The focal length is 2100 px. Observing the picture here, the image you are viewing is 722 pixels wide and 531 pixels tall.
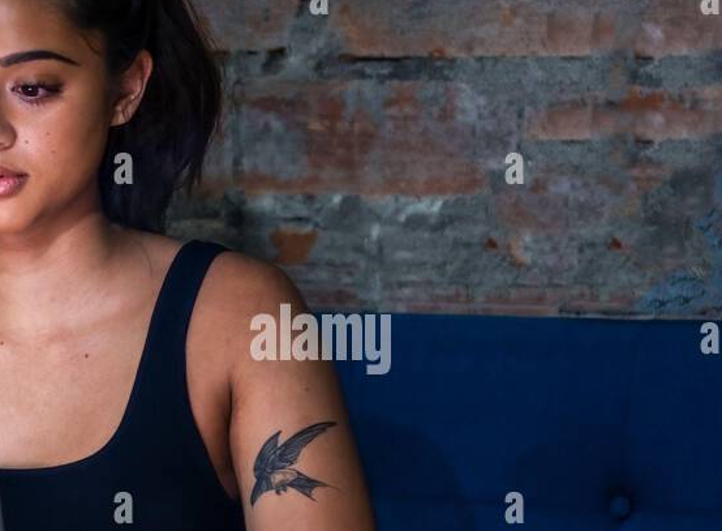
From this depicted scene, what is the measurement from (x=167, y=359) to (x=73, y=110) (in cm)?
23

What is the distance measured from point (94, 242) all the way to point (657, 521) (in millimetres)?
559

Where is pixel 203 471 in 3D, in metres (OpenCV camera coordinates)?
(-0.13, 0.17, 1.76)

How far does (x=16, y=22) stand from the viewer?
178 centimetres

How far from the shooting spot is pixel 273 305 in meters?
1.82

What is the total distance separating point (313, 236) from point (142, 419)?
22.8 inches

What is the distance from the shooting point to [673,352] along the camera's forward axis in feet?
6.17

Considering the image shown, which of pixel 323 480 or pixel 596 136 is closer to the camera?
pixel 323 480

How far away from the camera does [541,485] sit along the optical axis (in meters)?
1.90

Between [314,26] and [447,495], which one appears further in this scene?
[314,26]

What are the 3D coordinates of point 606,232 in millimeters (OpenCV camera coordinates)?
(253, -33, 2180)

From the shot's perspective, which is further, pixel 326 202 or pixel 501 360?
pixel 326 202

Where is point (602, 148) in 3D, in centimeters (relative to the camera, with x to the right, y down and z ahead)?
(25, -12, 219)

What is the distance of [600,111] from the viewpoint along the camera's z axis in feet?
7.17

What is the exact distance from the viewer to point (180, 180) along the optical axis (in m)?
2.07

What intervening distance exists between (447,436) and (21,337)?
1.31ft

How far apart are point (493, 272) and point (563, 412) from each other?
13.5 inches

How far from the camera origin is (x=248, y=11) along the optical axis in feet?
7.58

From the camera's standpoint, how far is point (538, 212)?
2.20m

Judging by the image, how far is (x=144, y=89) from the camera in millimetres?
1942

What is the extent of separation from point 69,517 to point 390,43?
0.75m
